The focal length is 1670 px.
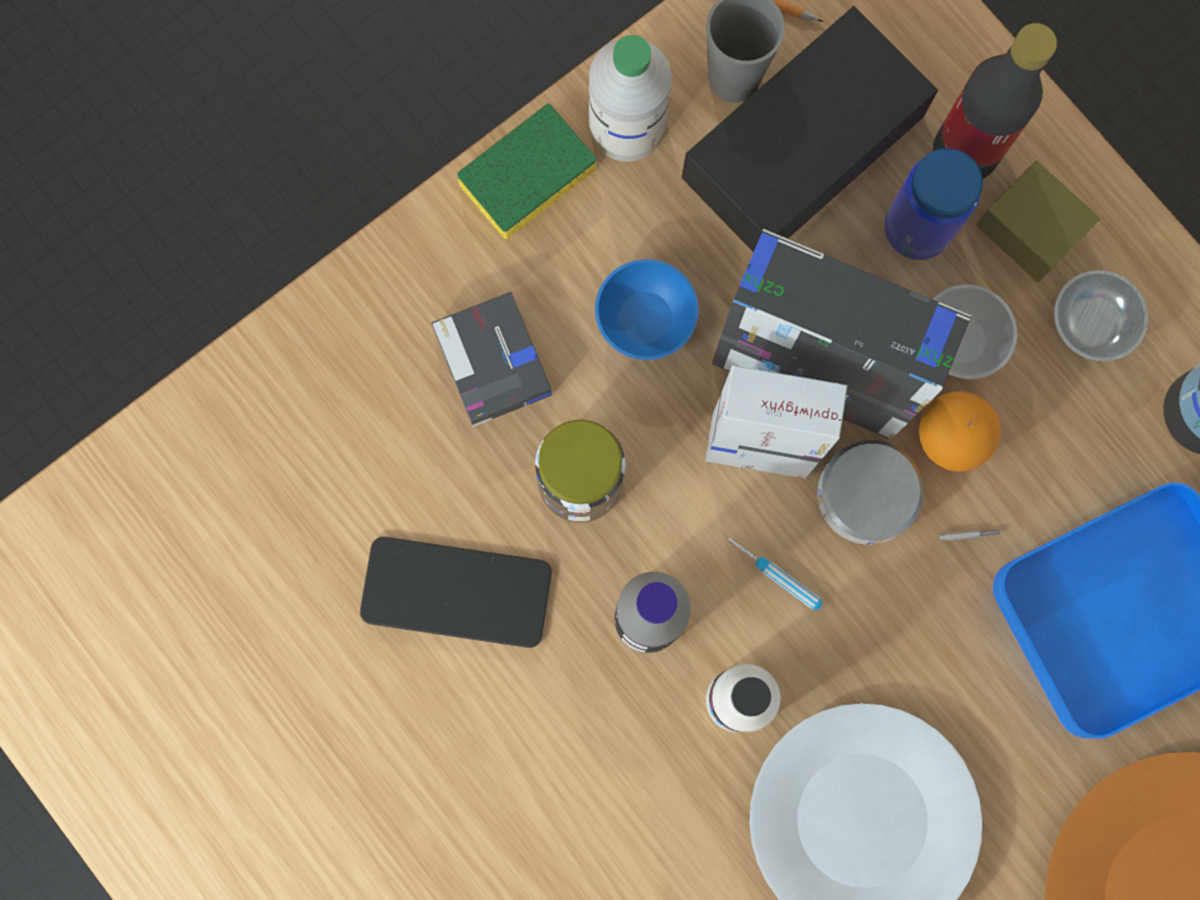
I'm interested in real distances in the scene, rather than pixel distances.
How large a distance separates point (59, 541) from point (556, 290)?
1.547 feet

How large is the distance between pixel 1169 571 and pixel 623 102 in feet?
1.98

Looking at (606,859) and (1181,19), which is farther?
(1181,19)

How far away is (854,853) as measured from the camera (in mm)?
1361

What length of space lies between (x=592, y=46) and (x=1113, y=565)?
3.957 ft

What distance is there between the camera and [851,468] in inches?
54.52

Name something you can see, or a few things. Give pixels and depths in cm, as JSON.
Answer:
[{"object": "bottle", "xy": [651, 612], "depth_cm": 122.0}]

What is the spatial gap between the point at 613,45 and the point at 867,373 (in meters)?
0.34

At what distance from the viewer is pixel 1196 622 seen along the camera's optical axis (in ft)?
4.58

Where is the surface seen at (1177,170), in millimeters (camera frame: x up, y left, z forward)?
(384, -794, 2291)

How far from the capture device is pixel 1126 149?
229.5cm

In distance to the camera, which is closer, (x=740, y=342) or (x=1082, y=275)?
(x=740, y=342)

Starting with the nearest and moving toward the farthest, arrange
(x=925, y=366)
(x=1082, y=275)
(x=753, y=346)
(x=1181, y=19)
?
(x=925, y=366), (x=753, y=346), (x=1082, y=275), (x=1181, y=19)

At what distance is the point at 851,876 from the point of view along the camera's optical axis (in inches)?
53.48

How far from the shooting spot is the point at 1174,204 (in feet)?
7.49

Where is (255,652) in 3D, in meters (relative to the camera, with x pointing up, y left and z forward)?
(-0.169, 0.287, 1.389)

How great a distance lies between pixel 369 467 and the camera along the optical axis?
1.42 m

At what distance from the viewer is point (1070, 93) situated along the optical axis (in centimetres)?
230.9
